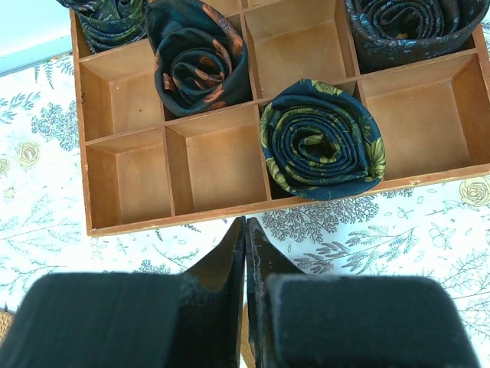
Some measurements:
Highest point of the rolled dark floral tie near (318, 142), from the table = 7.4 centimetres.
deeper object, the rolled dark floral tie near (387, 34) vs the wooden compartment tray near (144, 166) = The wooden compartment tray.
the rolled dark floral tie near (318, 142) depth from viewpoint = 24.5 centimetres.
